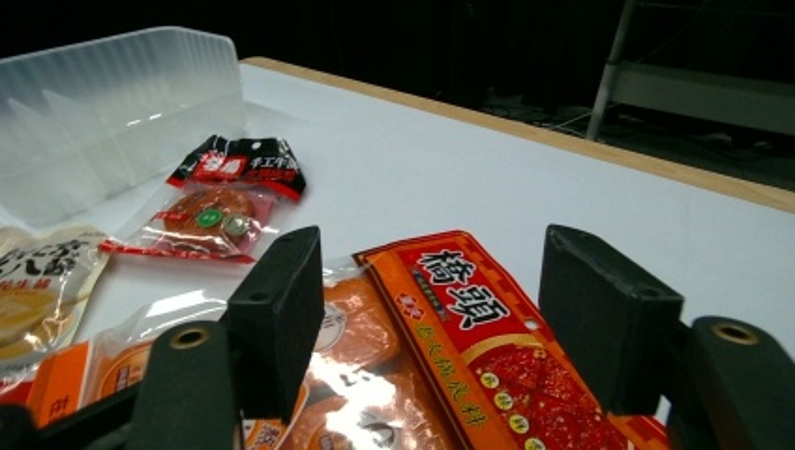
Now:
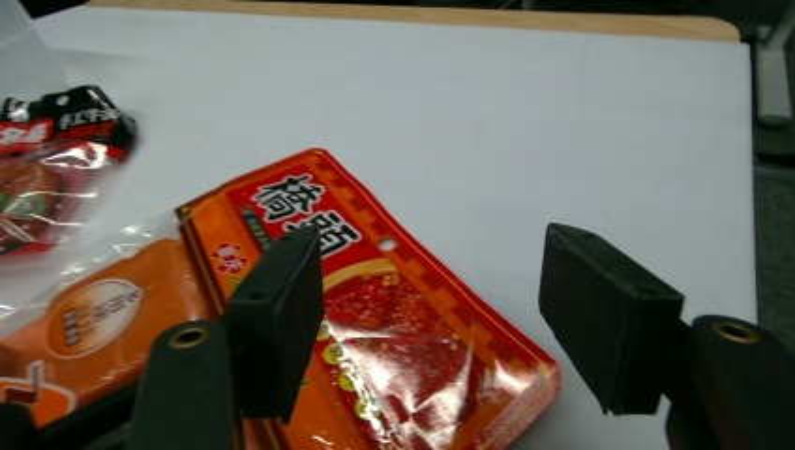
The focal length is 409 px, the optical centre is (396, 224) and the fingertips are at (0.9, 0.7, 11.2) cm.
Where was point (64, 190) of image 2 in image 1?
[255, 217]
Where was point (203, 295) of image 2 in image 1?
[395, 331]
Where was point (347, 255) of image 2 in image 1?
[501, 326]
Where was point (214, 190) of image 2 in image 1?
[384, 246]
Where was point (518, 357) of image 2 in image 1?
[655, 437]
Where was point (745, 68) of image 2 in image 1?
out of view
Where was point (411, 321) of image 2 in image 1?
[561, 390]
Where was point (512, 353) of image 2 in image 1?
[649, 432]
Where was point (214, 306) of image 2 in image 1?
[407, 342]
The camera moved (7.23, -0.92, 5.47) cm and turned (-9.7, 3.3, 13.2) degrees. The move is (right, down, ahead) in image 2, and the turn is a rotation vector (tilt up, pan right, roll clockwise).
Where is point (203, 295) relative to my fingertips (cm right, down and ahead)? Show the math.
Same point in image 1: (395, 331)
Lens distortion: small
Without the rotation = (395, 331) rotated by (9.7, -3.3, -13.2) degrees = (388, 260)
Disparity in x = 388 - 203 = 185 px
Pixels from centre = 388 - 396 = -8 px
Depth = (focal length * move right - pixels from centre * move ahead) / disparity = (409 * 7.23 - (-8) * 5.47) / 185 = (2957.07 - (-43.76)) / 185 = 3000.83 / 185 = 16.2 cm
Right of the camera = (x - centre x) * depth / focal length = (203 - 396) * 16.2 / 409 = -7.6 cm
Down from the camera = (y - centre y) * depth / focal length = (295 - 224) * 16.2 / 409 = 2.8 cm
Offset = (right, down, depth) - fingertips = (-7.6, 2.8, 16.2) - (0.9, 0.7, 11.2) = (-8.5, 2.1, 5.0) cm
Is that point where the fingertips would close? no
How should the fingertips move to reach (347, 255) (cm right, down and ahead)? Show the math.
Same point in image 1: (501, 326)
Lens distortion: small
Without the rotation = (501, 326) rotated by (9.7, -3.3, -13.2) degrees = (486, 232)
Disparity in x = 486 - 347 = 139 px
Pixels from centre = 486 - 396 = 90 px
Depth = (focal length * move right - pixels from centre * move ahead) / disparity = (409 * 7.23 - 90 * 5.47) / 139 = (2957.07 - 492.3) / 139 = 2464.77 / 139 = 17.7 cm
Right of the camera = (x - centre x) * depth / focal length = (347 - 396) * 17.7 / 409 = -2.1 cm
Down from the camera = (y - centre y) * depth / focal length = (255 - 224) * 17.7 / 409 = 1.3 cm
Offset = (right, down, depth) - fingertips = (-2.1, 1.3, 17.7) - (0.9, 0.7, 11.2) = (-3.0, 0.6, 6.5) cm
Is that point where the fingertips would close? no
